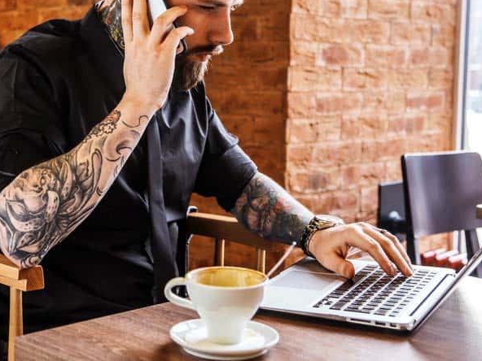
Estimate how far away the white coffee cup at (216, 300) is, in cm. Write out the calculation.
Edge pixels: (164, 293), (264, 293)
Real size ≈ 10.7 cm
Apparent size = 264 - 164 = 100 px
Focal length ≈ 740 px
Depth = focal length * real size / apparent size = 740 * 10.7 / 100 = 79.2 cm
